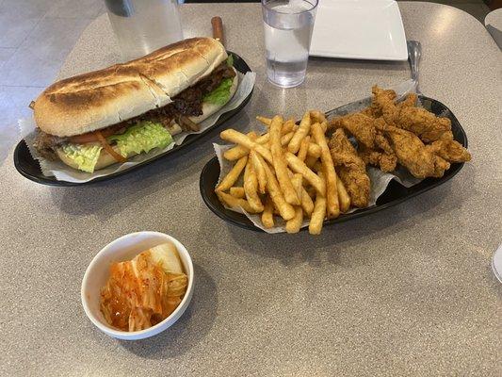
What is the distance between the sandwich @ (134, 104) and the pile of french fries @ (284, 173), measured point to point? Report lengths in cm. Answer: 22.0 cm.
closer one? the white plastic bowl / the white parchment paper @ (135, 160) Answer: The white plastic bowl.
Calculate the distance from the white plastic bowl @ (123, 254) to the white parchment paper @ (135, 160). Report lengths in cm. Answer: 16.3 cm.
